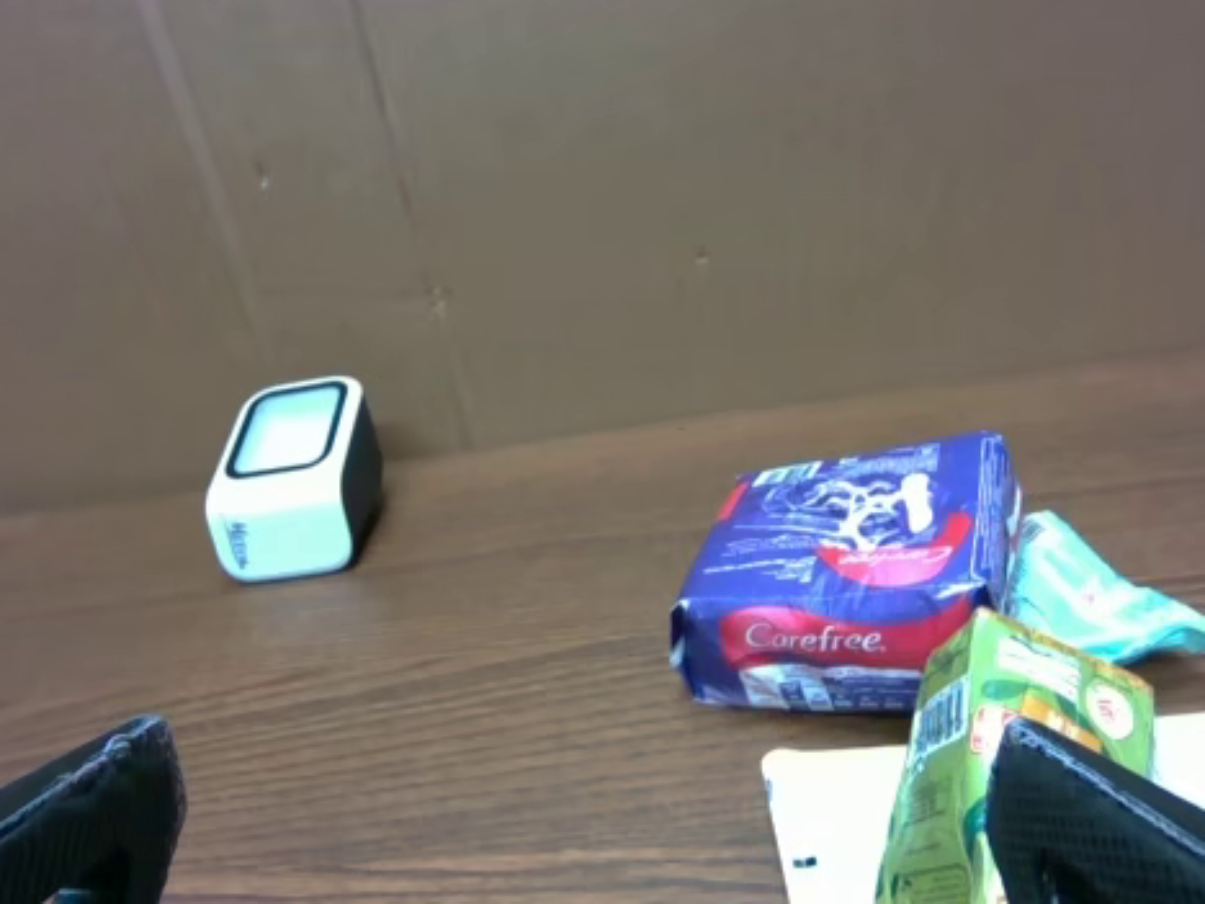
To pick up the purple Carefree pack, how wide is it across? Use centimetres. 12.0 centimeters
Between the teal packet at x=1077, y=601 and the purple Carefree pack at x=848, y=567, what's the distance? Use centimetres. 10.1 centimeters
